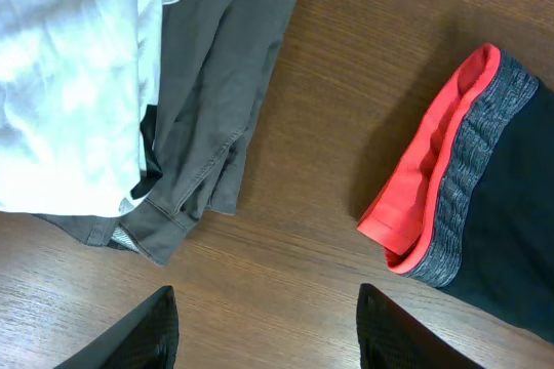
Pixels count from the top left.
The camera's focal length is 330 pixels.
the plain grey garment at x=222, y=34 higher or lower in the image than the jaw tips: higher
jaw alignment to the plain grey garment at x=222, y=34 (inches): 1.4 to the left, 2.5 up
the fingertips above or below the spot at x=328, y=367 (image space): above
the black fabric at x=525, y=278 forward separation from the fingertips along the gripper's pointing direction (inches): 5.9
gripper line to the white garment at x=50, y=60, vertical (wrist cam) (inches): 2.0 up
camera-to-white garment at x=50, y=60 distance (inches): 8.1
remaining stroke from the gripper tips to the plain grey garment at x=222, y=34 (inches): 8.1
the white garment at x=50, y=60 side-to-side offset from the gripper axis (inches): 5.4 to the left
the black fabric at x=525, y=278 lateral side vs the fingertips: right
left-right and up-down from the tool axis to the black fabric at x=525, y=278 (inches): 8.7 to the right, 4.9 down
